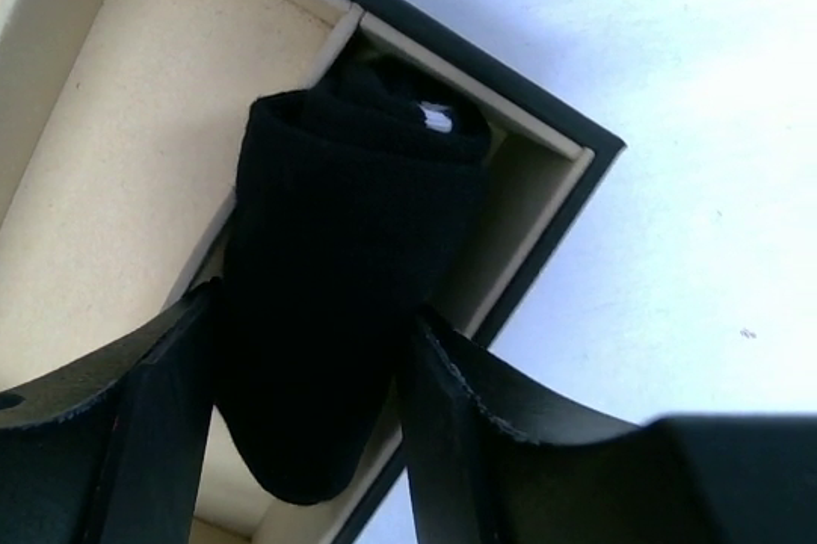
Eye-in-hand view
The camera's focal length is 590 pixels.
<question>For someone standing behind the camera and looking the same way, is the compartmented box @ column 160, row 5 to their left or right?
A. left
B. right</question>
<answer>A. left</answer>
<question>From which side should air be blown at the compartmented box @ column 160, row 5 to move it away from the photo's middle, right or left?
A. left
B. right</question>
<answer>B. right</answer>
